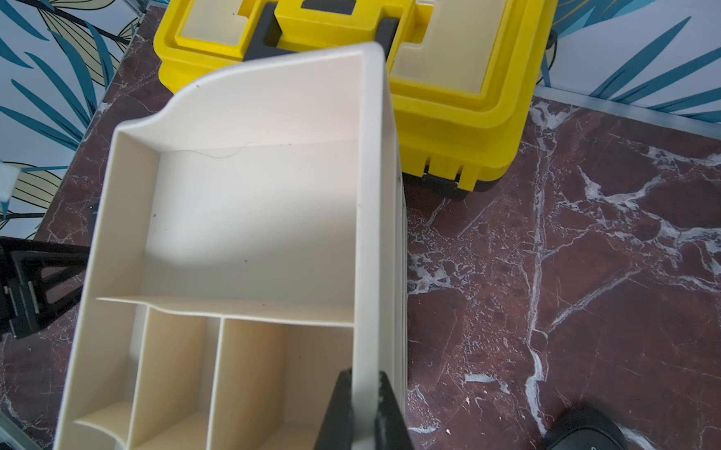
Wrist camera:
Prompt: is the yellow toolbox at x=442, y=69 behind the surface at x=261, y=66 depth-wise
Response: Yes.

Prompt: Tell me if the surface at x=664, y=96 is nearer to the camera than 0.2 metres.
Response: No.

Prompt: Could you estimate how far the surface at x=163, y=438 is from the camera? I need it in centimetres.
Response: Its depth is about 14.0 centimetres.

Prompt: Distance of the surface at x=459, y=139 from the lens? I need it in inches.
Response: Close to 8.3 inches.

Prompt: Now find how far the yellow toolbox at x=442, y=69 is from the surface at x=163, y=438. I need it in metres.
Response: The distance is about 0.276 metres.

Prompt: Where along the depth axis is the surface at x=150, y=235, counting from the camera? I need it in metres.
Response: 0.171 metres.

